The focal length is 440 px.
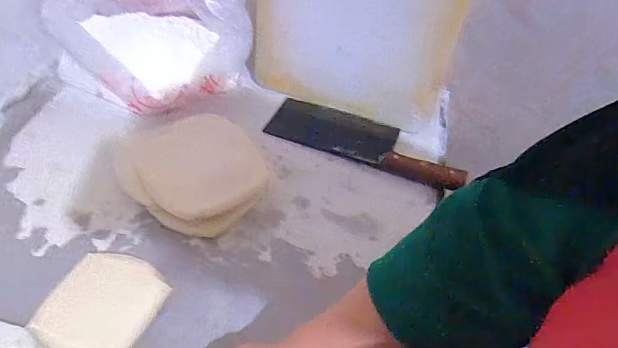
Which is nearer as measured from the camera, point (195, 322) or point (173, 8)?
point (195, 322)

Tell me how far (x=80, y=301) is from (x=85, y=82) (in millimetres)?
386

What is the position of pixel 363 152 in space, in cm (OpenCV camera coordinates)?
(7.8, -3.2, 63.2)

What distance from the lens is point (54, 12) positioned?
65.8 centimetres

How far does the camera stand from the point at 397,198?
23.10 inches

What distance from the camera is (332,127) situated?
65.9cm

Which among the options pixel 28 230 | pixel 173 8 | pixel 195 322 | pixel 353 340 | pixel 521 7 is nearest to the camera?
pixel 353 340

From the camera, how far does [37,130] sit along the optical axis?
0.64 m

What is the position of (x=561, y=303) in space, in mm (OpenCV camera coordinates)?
(143, 73, 246)

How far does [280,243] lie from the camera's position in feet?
1.75

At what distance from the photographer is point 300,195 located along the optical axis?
58.9 centimetres

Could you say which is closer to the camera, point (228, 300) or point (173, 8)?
point (228, 300)

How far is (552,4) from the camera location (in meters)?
0.60

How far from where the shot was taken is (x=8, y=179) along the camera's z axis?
1.853 feet

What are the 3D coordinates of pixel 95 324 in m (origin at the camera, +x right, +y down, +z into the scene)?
(-0.204, 0.144, 0.418)

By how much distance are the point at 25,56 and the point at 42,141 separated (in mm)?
157

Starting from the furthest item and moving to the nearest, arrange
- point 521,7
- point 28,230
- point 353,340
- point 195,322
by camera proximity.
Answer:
point 521,7, point 28,230, point 195,322, point 353,340

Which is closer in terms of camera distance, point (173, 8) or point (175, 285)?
point (175, 285)

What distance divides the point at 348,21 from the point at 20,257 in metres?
0.52

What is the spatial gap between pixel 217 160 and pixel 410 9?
35.1cm

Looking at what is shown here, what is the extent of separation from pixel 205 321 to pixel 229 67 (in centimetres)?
42.1

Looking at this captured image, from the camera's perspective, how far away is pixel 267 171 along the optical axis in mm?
609

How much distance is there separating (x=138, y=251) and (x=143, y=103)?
23.9 cm
